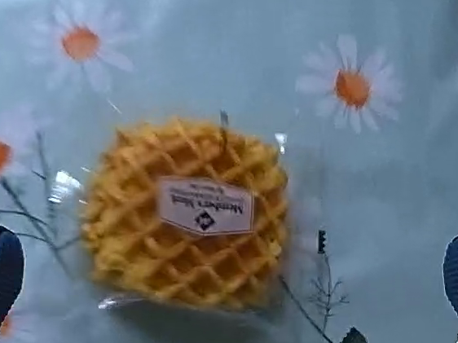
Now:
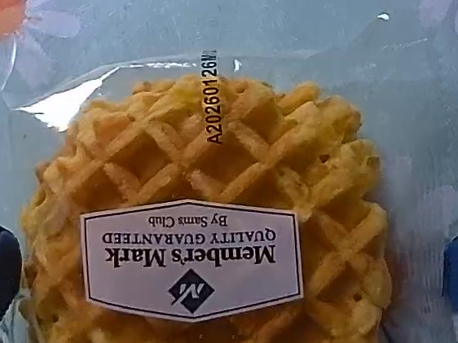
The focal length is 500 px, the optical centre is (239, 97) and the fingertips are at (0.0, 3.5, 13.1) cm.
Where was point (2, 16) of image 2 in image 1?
[81, 44]
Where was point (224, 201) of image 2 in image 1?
[222, 181]
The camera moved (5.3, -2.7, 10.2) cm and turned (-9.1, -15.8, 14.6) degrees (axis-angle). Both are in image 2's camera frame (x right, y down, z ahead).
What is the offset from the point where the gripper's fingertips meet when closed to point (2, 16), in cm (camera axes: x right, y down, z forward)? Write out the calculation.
Match in image 1: (81, 44)
Lens distortion: large, but it has little effect on this depth
With the camera's turn undone = (81, 44) rotated by (9.1, 15.8, -14.6) degrees = (203, -9)
Disparity in x = 203 − 2 = 201 px
Pixels from centre = 203 − 239 = -36 px
Depth = (focal length × move right − pixels from centre × move ahead) ÷ disparity = (500 × 5.3 − (-36) × 10.2) ÷ 201 = (2650 − (-367.2)) ÷ 201 = 3017.2 ÷ 201 = 15.0 cm
Right of the camera ≈ -7.8 cm
Down from the camera ≈ -2.6 cm
Offset = (right, down, depth) − fingertips = (-7.8, -2.6, 15.0) − (0.0, 3.5, 13.1) = (-7.8, -6.1, 1.9) cm
Is that point where the fingertips would close? no
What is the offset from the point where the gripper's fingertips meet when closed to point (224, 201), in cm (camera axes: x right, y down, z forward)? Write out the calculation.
Match in image 1: (222, 181)
Lens distortion: small
With the camera's turn undone = (222, 181) rotated by (9.1, 15.8, -14.6) degrees = (373, 86)
Disparity in x = 373 − 224 = 149 px
Pixels from centre = 373 − 239 = 134 px
Depth = (focal length × move right − pixels from centre × move ahead) ÷ disparity = (500 × 5.3 − 134 × 10.2) ÷ 149 = (2650 − 1366.8) ÷ 149 = 1283.2 ÷ 149 = 8.6 cm
Right of the camera = (x − centre x) × depth ÷ focal length = (224 − 239) × 8.6 ÷ 500 = -0.3 cm
Down from the camera = (y − centre y) × depth ÷ focal length = (201 − 97) × 8.6 ÷ 500 = 1.8 cm
Offset = (right, down, depth) − fingertips = (-0.3, 1.8, 8.6) − (0.0, 3.5, 13.1) = (-0.3, -1.7, -4.5) cm
Is that point where the fingertips would close? no
